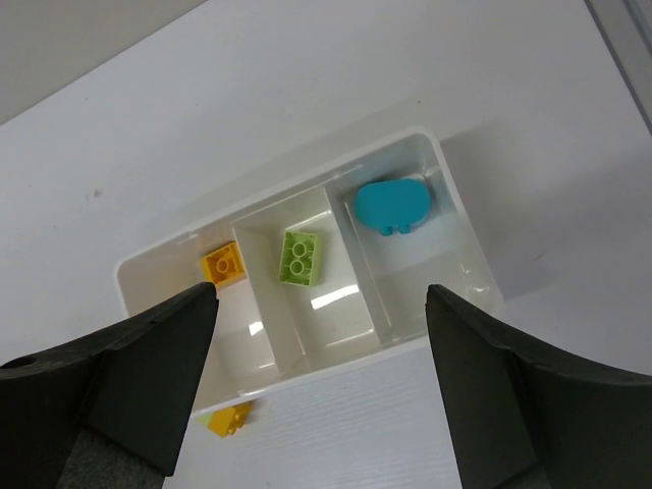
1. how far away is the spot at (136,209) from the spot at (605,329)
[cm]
46.9 cm
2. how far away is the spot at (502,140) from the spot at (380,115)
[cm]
11.1 cm
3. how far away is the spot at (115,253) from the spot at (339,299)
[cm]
26.7 cm
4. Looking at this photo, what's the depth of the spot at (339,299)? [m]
0.370 m
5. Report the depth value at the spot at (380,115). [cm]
37.4 cm
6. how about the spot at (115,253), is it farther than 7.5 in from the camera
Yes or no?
Yes
